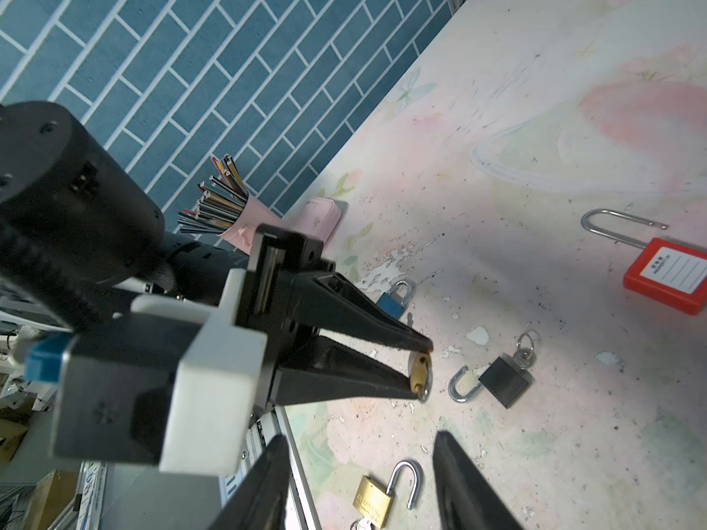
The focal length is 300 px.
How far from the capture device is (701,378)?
0.652 feet

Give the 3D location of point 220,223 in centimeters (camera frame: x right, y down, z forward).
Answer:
(-21.8, -6.2, 49.4)

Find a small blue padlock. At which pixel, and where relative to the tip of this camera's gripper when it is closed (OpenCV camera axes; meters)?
[393, 302], offset (0.050, -0.009, 0.276)

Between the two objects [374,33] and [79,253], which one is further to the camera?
[374,33]

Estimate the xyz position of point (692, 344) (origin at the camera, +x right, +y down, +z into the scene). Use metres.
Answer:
(0.244, 0.053, 0.210)

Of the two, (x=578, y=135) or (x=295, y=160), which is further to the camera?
(x=295, y=160)

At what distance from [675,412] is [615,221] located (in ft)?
0.51

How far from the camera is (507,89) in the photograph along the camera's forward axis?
440mm

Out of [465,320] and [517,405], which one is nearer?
[517,405]

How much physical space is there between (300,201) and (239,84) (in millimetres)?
228

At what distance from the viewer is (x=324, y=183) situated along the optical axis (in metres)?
0.62

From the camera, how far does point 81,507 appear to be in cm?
57.3

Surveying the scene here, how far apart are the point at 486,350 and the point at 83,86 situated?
680mm

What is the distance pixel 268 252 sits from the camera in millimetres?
156

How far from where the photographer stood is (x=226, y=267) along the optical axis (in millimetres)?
176

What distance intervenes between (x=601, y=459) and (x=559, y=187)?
0.24 metres

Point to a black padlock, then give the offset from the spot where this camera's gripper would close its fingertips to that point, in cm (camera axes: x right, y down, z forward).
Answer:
(504, 381), offset (13.3, 4.2, 16.5)

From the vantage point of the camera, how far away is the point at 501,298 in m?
0.30

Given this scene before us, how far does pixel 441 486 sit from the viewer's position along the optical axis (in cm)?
8.0
